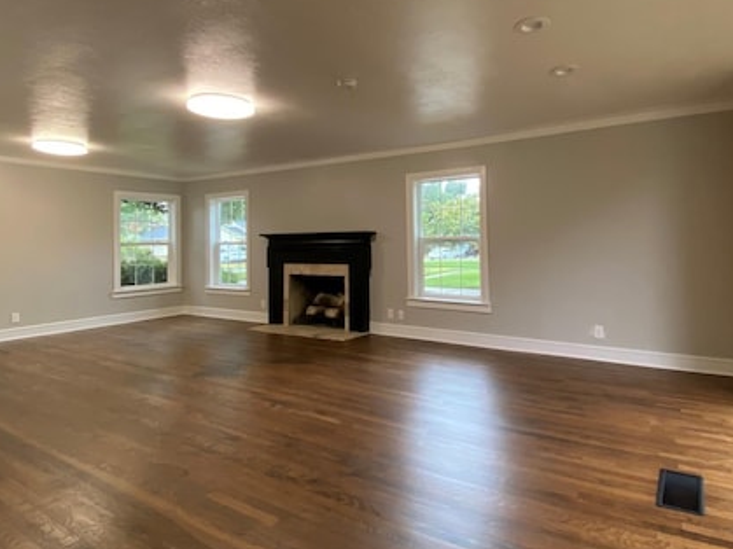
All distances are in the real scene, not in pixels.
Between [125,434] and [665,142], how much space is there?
5086mm

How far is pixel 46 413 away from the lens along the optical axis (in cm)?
391

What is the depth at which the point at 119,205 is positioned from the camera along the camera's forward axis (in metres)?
7.88

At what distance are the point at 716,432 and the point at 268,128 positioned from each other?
4.65m

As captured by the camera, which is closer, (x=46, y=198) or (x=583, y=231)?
(x=583, y=231)

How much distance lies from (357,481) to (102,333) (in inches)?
232

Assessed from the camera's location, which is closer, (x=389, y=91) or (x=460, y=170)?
(x=389, y=91)

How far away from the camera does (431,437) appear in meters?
3.11

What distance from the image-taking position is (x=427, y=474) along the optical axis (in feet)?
8.67

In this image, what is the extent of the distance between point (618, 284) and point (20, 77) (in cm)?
534

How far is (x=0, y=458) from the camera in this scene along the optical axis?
3141 mm

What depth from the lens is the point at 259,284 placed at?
313 inches

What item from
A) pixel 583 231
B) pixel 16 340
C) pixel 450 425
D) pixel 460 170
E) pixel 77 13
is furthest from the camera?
pixel 16 340

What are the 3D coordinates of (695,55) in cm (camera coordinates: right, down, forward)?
(225, -150, 284)

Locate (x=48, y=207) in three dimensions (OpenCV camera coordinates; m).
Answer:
(-4.47, -1.02, 7.14)

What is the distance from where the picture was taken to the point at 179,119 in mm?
4632

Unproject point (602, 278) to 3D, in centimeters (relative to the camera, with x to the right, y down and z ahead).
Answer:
(244, 3, 461)

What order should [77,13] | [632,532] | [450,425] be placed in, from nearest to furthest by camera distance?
[632,532] < [77,13] < [450,425]

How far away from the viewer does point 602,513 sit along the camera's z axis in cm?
218

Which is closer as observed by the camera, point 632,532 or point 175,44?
point 632,532

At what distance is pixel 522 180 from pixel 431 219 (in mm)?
1332

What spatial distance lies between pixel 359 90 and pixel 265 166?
13.5 ft

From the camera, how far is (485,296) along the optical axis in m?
5.47
